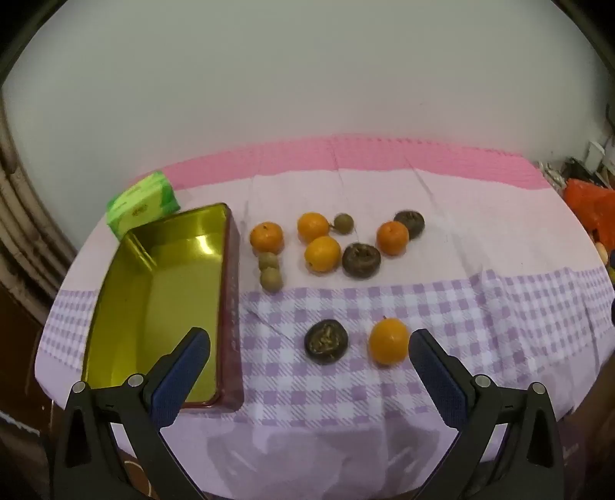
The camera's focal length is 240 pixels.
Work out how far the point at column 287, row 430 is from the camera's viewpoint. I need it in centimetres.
15.5
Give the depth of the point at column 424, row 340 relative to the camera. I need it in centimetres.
8.7
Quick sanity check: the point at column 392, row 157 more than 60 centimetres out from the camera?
no
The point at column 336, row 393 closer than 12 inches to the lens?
yes
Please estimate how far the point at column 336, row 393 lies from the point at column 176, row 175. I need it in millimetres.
549
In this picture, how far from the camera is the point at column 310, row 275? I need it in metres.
0.256
